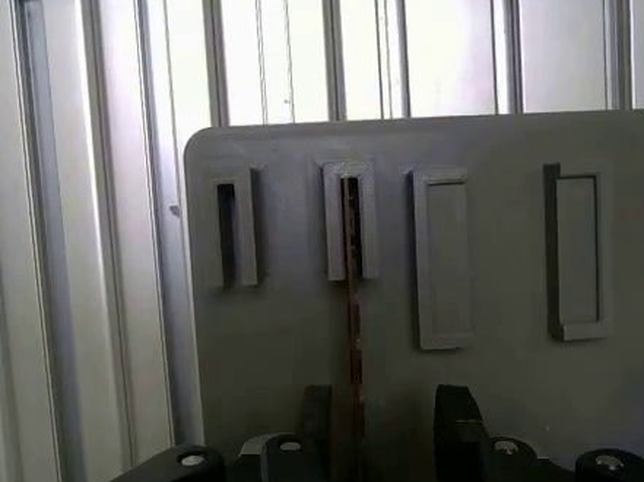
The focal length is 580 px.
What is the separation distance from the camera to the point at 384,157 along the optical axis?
187mm

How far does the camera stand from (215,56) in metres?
0.194

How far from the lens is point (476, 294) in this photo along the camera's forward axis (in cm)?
19.2

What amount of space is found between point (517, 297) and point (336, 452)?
79 millimetres

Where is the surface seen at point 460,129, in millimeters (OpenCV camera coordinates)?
(46, -37, 189)

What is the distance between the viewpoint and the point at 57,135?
0.194m

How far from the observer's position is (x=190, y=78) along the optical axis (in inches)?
7.62

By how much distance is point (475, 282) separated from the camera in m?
0.191

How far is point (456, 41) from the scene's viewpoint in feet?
0.640

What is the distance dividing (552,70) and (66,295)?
0.183 m

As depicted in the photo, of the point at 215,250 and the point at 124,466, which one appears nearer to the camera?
the point at 215,250

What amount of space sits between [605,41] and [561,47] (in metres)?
0.016

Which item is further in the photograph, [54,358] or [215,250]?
[54,358]

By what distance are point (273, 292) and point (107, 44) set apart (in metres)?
0.099

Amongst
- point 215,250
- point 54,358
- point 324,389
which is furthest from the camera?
point 54,358

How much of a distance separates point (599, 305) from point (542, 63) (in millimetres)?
84

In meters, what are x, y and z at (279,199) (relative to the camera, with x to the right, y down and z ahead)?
(-0.014, -0.013, 0.187)

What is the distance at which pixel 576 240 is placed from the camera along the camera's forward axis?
0.610ft

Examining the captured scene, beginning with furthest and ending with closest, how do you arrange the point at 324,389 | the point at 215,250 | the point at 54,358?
1. the point at 54,358
2. the point at 215,250
3. the point at 324,389

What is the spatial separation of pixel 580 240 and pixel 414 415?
0.080 meters

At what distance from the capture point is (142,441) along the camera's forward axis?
0.655 ft

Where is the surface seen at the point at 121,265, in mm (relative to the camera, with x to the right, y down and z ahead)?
(-67, 8, 196)
